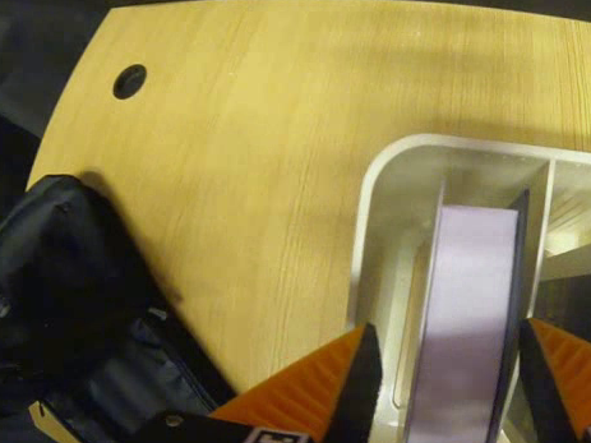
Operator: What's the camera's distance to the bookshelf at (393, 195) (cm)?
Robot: ~21.6 cm
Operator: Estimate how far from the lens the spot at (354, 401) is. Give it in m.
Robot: ~0.107 m
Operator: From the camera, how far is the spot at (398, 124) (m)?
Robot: ~0.360 m
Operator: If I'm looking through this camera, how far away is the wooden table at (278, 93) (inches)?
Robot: ~16.1 in
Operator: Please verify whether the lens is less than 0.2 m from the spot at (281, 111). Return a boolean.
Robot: false
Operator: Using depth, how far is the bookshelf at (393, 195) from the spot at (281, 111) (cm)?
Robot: ~22.9 cm
